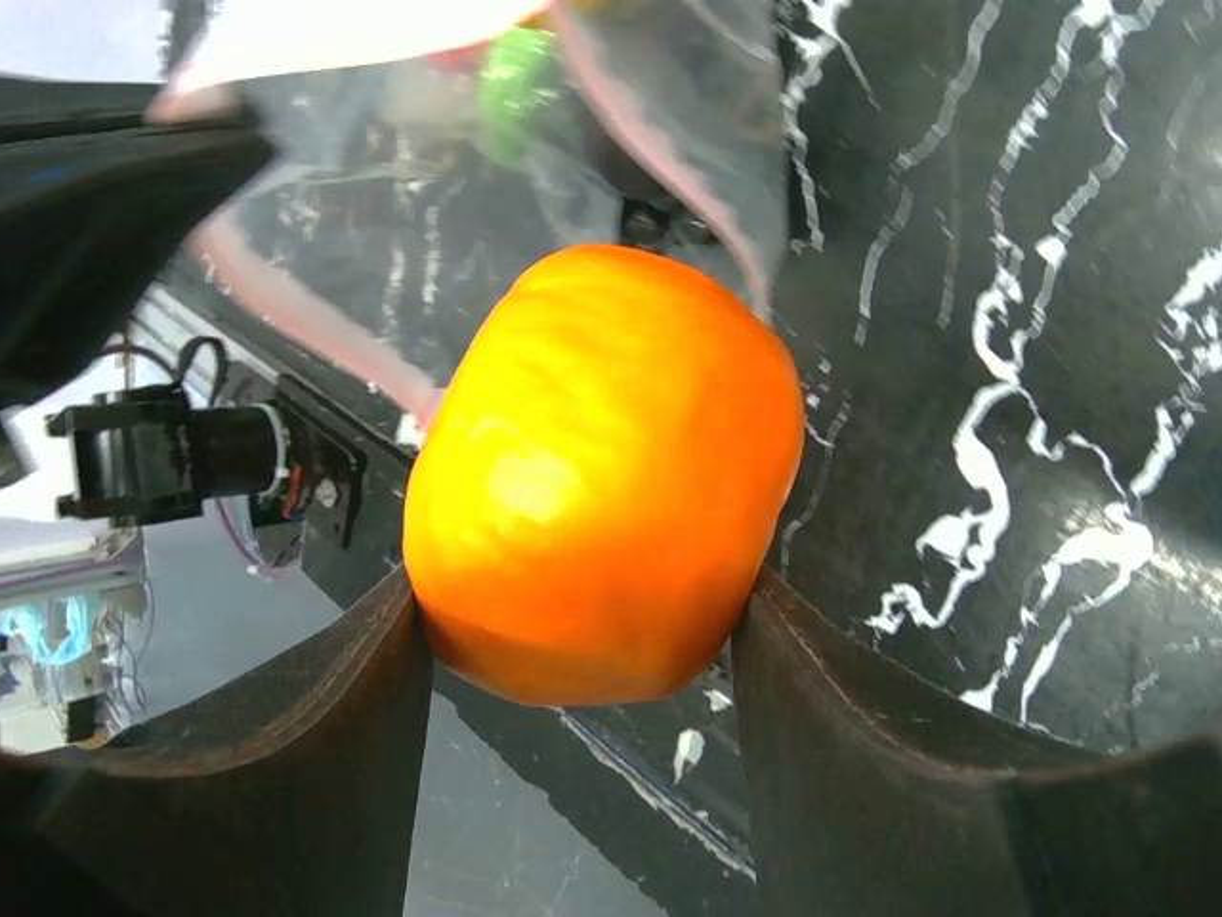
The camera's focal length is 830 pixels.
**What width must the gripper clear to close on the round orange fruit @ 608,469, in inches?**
I'd say 2.1 in.

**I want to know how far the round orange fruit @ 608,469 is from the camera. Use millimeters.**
110 mm or so.

